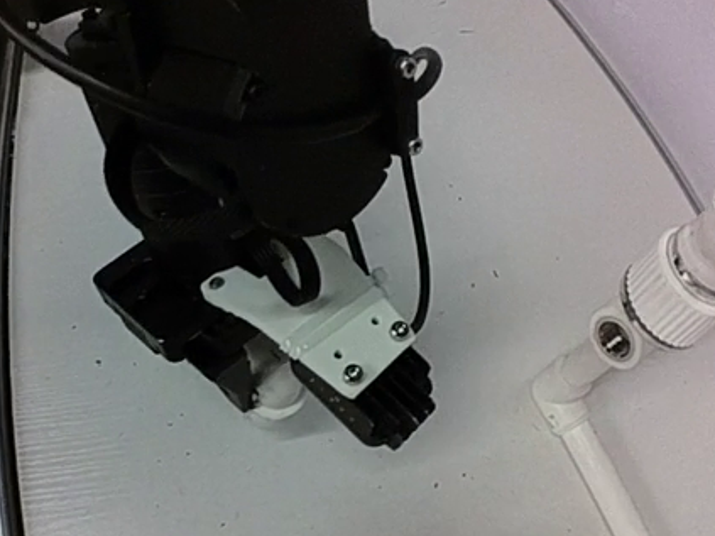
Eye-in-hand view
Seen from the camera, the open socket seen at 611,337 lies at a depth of 30.6 cm.
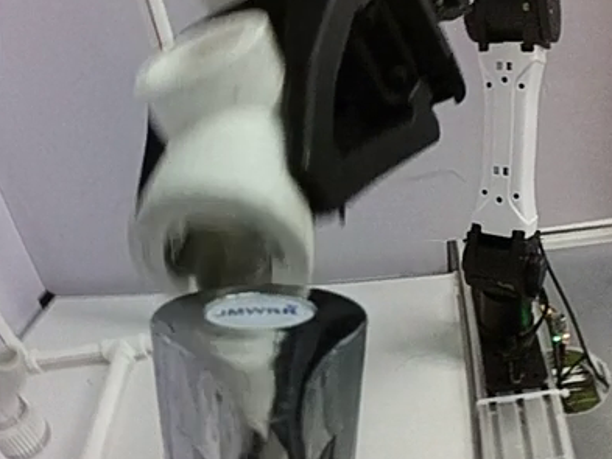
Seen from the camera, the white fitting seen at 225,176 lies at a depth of 9.4 cm.
